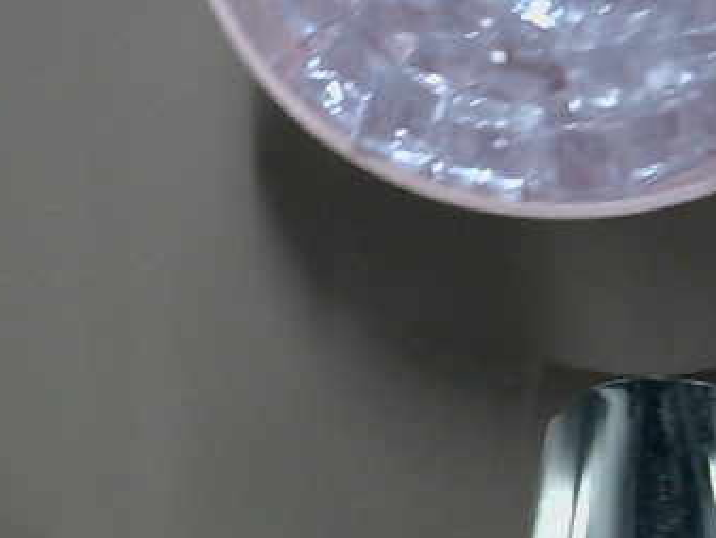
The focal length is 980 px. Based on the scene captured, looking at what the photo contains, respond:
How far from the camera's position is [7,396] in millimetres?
364

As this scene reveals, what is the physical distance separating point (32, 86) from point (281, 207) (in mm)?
105

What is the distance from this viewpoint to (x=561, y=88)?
0.28 meters

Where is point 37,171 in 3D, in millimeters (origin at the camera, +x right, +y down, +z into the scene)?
(-118, -36, 366)

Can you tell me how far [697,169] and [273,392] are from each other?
16.8 cm

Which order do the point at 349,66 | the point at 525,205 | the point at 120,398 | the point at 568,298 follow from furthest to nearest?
the point at 120,398, the point at 568,298, the point at 349,66, the point at 525,205

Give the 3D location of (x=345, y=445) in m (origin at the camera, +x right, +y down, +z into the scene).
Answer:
(-0.004, 0.062, 0.343)

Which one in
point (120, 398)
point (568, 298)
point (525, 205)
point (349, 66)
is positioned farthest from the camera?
point (120, 398)

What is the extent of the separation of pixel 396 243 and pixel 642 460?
111mm

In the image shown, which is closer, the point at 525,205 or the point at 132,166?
the point at 525,205

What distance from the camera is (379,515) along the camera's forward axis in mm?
340

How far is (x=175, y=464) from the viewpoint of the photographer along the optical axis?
1.154 ft

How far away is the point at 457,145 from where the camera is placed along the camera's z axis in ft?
0.90

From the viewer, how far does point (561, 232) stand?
336mm

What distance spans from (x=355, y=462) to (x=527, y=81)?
0.472 feet

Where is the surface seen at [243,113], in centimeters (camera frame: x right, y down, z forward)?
(-4.1, -5.6, 35.6)

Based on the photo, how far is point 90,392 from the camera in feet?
1.18

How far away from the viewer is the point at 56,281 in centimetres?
36.3

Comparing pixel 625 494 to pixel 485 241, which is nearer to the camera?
pixel 625 494

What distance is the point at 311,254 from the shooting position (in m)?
0.35

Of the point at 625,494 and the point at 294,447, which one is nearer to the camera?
the point at 625,494

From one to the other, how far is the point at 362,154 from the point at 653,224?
11.9 centimetres

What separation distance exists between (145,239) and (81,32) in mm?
80
